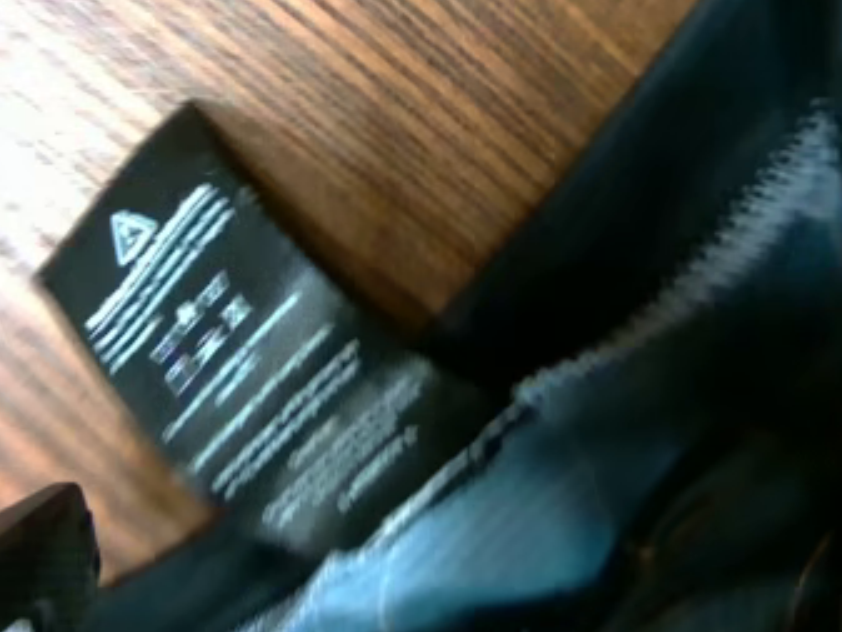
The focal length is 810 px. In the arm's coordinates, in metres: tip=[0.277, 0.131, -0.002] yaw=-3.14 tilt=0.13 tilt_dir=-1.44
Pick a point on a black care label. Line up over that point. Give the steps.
Black care label: pixel (238, 363)
Where the gripper would land: (470, 500)
Offset right in the picture ≈ -0.029 m
Offset up in the picture ≈ 0.016 m
Picture right, in the arm's axes = (cos(yaw), sin(yaw)) = (cos(-3.14), sin(-3.14)) = (-1.000, -0.002)
Picture up, in the arm's axes = (-sin(yaw), cos(yaw)) = (0.002, -1.000)
Move = offset right × picture right + offset up × picture up = -0.029 × (-1.000, -0.002) + 0.016 × (0.002, -1.000) = (0.029, -0.016) m
Goal = tip + move = (0.277, 0.131) + (0.029, -0.016) = (0.306, 0.115) m
Length of the move = √(0.029² + (-0.016)²) = 0.033 m
Lined up before moving (within 0.02 m)? 0.033 ≥ 0.02, so no
